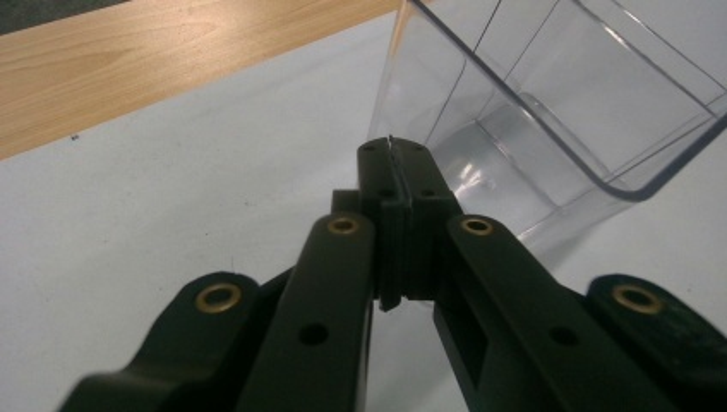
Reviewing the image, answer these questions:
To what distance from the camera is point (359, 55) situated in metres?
0.203

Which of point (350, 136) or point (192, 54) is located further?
point (192, 54)

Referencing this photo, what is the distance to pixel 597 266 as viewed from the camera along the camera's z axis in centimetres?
16.7

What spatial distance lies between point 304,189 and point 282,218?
1.7 cm

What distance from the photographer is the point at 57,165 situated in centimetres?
15.2

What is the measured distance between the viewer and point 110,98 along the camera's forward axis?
189mm

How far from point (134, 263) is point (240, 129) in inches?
2.82

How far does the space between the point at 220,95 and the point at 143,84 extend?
0.051 metres

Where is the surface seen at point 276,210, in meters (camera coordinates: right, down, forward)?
(-0.037, 0.002, 0.157)

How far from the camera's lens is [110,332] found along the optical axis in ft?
0.421

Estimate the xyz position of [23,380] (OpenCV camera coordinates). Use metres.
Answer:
(-0.110, 0.056, 0.119)

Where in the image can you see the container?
(558, 112)

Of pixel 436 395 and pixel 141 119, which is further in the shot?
pixel 141 119

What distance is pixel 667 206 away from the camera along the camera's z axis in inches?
7.39

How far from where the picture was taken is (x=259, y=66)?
0.190 meters

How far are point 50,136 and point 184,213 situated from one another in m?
0.087

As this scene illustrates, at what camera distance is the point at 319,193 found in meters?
0.163

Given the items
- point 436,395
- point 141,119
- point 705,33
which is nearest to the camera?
point 436,395
